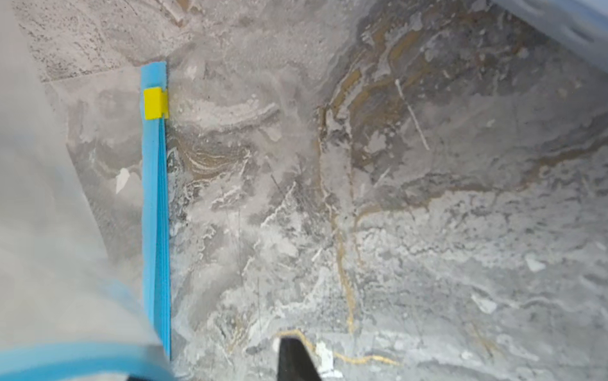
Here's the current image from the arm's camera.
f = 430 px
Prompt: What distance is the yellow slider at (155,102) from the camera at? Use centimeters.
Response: Estimated at 19.4 cm.

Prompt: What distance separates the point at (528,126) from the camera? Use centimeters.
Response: It's about 15.8 cm away.

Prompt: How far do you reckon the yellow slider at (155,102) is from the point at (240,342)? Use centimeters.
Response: Estimated: 10.8 cm.

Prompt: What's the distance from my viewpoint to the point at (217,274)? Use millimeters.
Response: The depth is 195 mm.

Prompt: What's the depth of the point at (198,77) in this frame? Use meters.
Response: Roughly 0.192 m.

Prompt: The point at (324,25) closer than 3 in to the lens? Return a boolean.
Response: False

